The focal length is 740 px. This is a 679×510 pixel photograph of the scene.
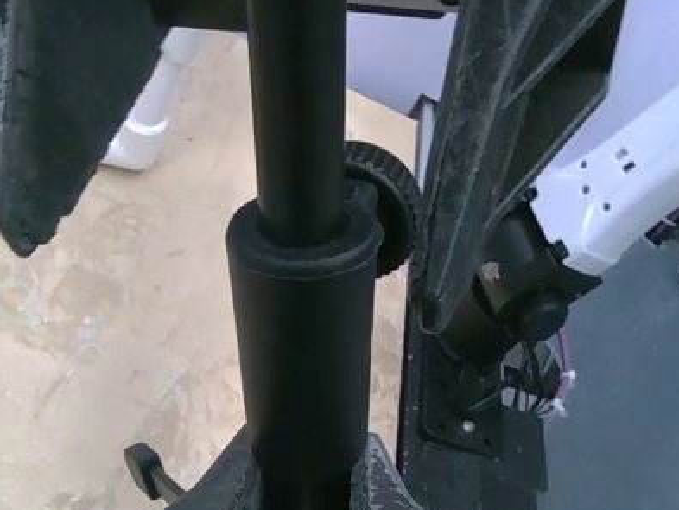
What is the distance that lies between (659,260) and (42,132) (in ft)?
2.59

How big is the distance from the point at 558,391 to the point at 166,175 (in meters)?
0.36

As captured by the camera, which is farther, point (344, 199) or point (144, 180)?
point (144, 180)

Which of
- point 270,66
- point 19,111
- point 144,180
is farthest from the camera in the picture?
point 144,180

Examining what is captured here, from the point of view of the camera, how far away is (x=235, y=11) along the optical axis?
0.18 metres

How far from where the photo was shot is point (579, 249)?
0.47 metres

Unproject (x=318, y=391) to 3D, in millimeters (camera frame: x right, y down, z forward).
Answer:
(-3, 18, 99)

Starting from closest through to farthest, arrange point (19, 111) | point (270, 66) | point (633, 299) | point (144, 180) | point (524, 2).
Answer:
point (270, 66)
point (524, 2)
point (19, 111)
point (144, 180)
point (633, 299)

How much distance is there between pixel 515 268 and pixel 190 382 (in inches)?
9.06

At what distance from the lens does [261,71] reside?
80 millimetres

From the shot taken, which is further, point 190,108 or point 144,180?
point 190,108

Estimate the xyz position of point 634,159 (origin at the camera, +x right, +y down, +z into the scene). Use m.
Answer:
(0.181, -0.058, 0.455)

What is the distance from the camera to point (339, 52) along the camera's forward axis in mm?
81

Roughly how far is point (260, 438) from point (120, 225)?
45.9 cm

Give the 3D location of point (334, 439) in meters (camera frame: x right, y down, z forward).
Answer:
(-0.001, 0.027, 0.105)

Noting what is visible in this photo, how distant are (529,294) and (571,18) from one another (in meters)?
0.38

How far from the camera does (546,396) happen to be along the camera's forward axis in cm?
59.7

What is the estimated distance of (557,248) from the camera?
479mm

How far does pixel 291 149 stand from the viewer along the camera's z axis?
0.274 feet

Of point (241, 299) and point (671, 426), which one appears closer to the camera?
point (241, 299)

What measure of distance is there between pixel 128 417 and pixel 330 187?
0.40m

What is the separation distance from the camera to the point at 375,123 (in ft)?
2.46

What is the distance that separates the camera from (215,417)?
0.48 meters
